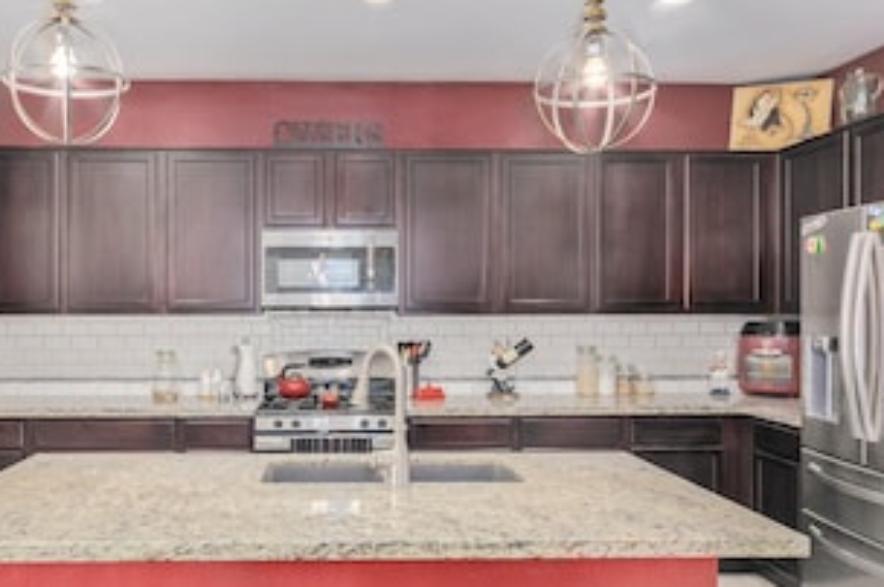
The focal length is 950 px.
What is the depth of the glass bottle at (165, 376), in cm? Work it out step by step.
Edges: (165, 348), (165, 405)
Real size ≈ 32.2 cm
Size in pixels = 405 - 348 = 57 px
Depth = focal length * real size / size in pixels = 950 * 32.2 / 57 = 536.7 cm
